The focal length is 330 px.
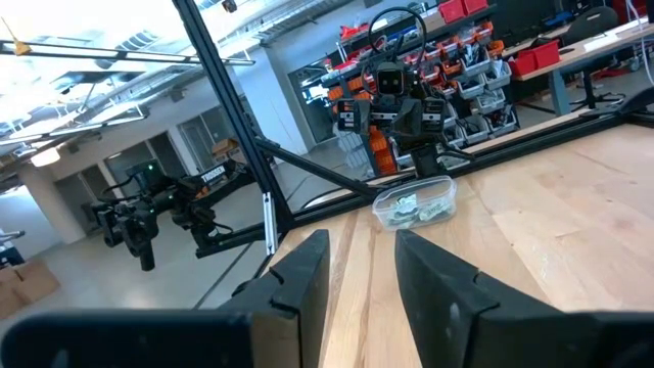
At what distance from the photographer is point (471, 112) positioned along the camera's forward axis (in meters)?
2.199

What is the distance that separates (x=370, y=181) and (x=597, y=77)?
4.117 meters

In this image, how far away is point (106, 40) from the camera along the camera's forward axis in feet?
12.618

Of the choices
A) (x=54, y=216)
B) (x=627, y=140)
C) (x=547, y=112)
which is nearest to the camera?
(x=627, y=140)

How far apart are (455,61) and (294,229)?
186.9 centimetres

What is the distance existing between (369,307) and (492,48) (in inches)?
87.02

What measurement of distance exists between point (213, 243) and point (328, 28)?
5.054m

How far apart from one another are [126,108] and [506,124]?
5125 mm

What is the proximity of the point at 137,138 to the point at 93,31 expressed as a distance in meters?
1.727

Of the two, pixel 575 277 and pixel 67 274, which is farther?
pixel 67 274

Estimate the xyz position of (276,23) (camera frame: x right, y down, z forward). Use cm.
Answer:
(-79.7, -250.0, 504.7)

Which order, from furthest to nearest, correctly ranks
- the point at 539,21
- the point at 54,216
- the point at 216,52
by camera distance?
1. the point at 54,216
2. the point at 539,21
3. the point at 216,52

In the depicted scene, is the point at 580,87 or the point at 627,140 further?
the point at 580,87

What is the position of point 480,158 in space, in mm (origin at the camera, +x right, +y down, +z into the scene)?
(320, -58, 696)

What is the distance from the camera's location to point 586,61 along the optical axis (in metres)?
2.017

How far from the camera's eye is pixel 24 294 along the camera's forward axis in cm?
404.4

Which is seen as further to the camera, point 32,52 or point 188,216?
point 32,52

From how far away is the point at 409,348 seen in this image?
1.093 ft

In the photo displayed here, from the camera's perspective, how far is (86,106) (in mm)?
4690

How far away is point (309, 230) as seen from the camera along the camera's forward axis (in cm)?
76.6

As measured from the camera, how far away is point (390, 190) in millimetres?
658

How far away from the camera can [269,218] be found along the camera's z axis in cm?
76.3

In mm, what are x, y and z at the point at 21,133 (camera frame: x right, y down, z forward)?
(-4112, -716, 4412)
